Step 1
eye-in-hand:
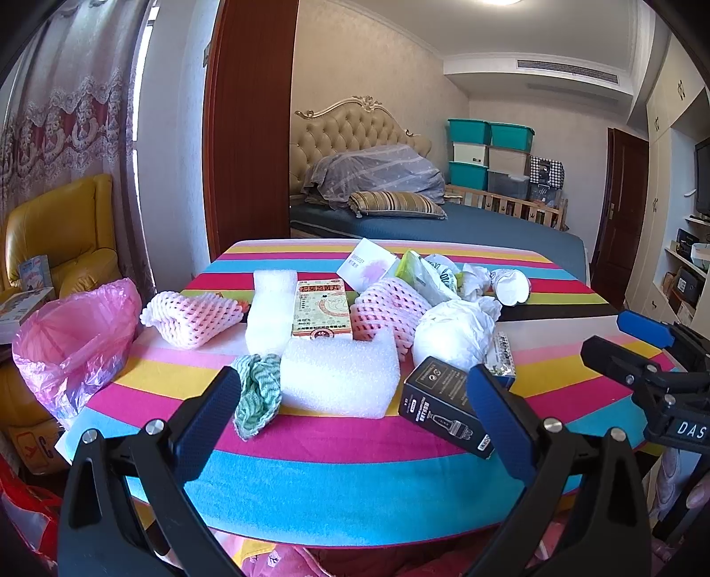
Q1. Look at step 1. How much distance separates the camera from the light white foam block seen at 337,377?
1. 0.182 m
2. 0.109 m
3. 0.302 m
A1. 1. 0.182 m

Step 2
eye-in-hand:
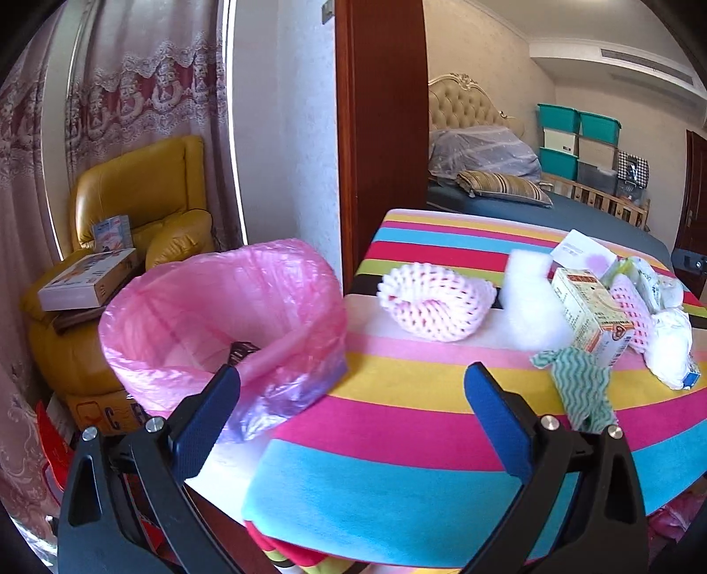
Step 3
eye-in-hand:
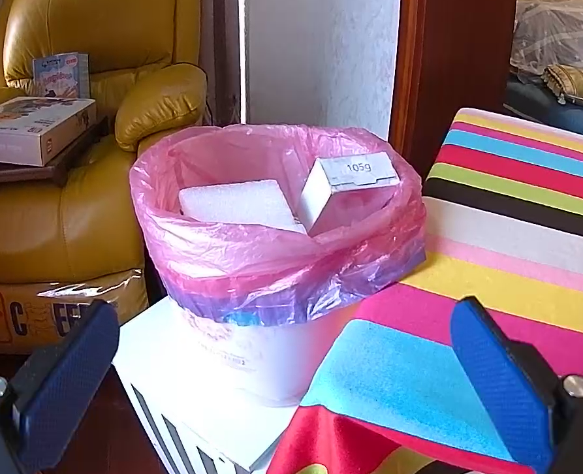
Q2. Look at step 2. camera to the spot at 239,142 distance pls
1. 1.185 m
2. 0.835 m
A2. 1. 1.185 m

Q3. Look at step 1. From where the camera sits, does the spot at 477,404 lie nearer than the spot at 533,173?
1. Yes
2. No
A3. 1. Yes

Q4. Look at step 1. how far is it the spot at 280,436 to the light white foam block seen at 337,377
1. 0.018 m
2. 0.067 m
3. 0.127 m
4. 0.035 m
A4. 2. 0.067 m

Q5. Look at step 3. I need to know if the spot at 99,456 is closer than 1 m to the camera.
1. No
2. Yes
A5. 2. Yes

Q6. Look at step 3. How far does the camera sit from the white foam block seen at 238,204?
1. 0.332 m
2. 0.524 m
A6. 1. 0.332 m

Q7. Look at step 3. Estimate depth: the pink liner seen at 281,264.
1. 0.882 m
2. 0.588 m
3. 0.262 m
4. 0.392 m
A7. 3. 0.262 m

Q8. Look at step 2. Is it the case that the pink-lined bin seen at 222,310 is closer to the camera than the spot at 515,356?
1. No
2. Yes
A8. 1. No

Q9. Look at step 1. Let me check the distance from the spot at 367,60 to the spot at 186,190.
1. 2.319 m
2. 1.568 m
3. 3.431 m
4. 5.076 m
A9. 1. 2.319 m

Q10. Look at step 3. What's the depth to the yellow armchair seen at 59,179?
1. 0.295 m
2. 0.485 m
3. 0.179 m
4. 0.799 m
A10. 4. 0.799 m

